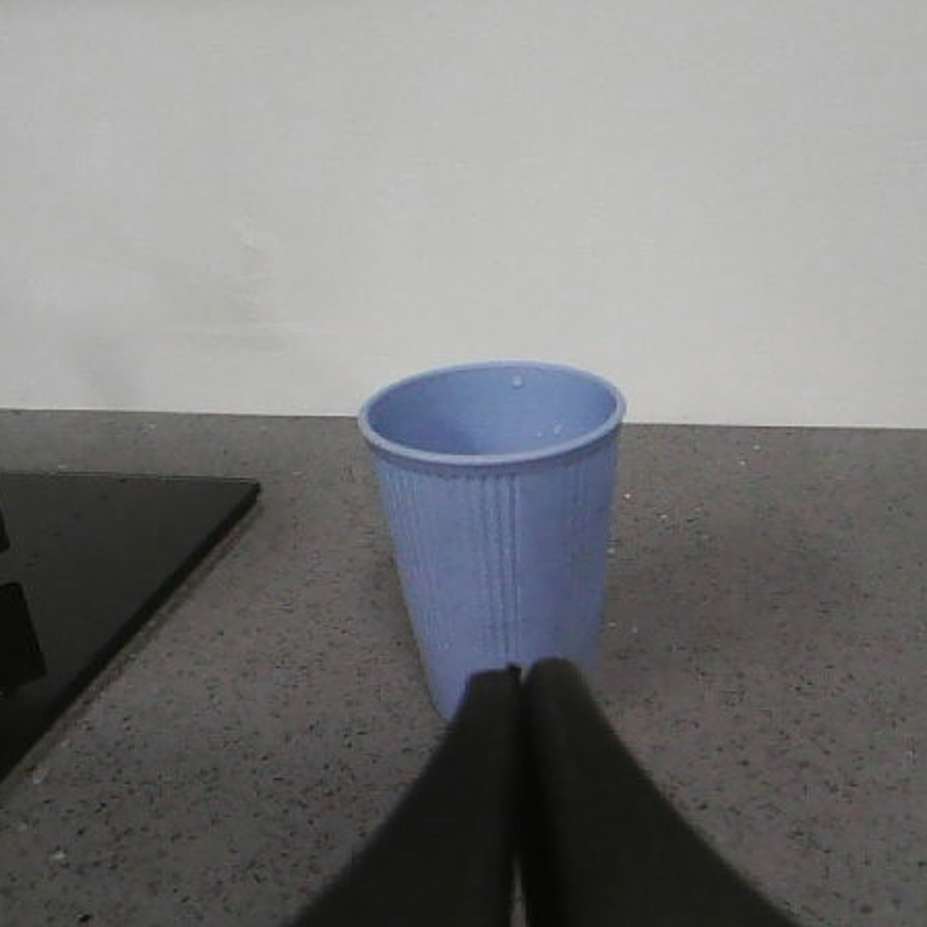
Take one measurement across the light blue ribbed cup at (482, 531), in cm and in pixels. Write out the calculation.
True span ≈ 6.8 cm
Edge pixels: (395, 554), (611, 498)
Span in the image = √((611 - 395)² + (554 - 498)²) = 223 px
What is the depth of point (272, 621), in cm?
40.3
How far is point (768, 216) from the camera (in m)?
0.512
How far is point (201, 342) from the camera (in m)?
0.593
